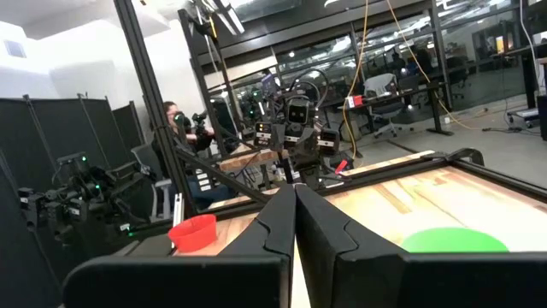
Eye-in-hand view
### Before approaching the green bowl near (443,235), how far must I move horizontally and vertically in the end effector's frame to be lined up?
right: 22.7 cm and down: 18.8 cm

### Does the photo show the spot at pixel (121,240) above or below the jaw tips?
below

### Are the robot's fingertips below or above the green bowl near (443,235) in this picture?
above

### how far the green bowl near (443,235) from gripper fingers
37.1 cm

